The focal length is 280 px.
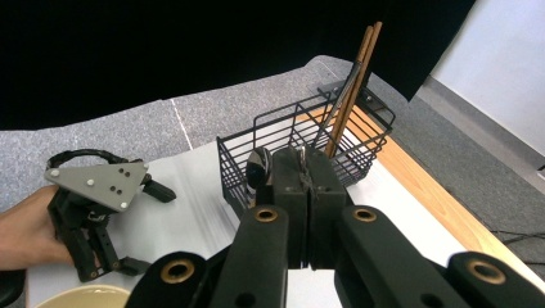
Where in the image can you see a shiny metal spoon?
[260, 168]

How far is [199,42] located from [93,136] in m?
0.676

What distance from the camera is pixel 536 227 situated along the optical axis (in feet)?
3.838

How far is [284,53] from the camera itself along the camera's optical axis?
1409 millimetres

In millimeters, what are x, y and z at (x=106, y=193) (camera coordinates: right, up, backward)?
(-152, -37, -255)

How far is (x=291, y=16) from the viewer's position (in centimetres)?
127.0

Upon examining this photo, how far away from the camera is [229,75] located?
1326 millimetres

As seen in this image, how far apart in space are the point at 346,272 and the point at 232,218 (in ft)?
1.083

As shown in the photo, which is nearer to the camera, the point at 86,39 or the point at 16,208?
the point at 16,208

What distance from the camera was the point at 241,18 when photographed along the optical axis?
3.783 feet

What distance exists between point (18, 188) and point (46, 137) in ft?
0.884

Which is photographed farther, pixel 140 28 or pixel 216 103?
pixel 216 103

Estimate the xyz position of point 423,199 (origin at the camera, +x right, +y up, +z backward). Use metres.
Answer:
(0.251, -0.077, -0.460)

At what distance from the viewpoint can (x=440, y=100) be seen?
5.579 ft

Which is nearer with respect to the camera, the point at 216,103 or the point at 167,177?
the point at 167,177

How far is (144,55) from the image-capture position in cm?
106.1

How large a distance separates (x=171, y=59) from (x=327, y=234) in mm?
1198

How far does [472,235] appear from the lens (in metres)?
0.424
